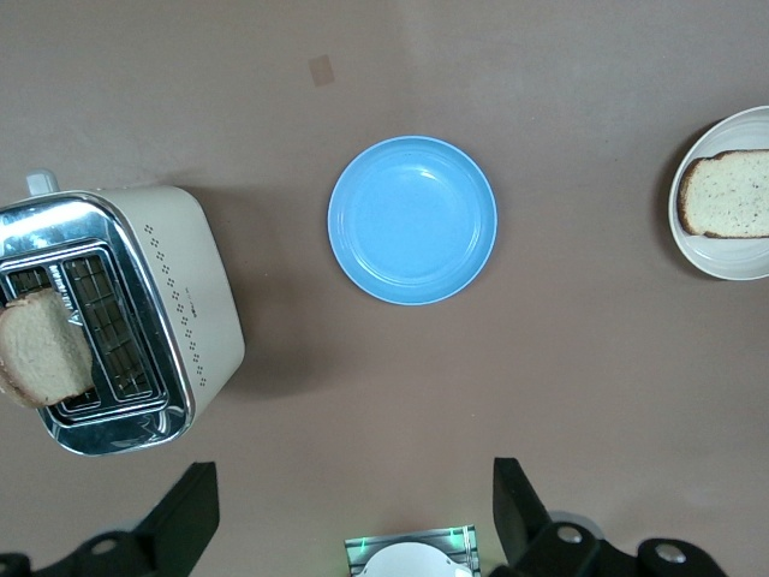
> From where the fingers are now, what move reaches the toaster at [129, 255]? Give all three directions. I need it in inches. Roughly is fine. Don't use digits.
left: eight inches, up: three inches and forward: ten inches
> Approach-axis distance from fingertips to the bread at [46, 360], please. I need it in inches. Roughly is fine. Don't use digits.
ten inches
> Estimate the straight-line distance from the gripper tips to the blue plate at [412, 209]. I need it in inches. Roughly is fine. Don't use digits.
seventeen inches
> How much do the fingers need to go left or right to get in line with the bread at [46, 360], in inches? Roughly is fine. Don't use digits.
left: twelve inches
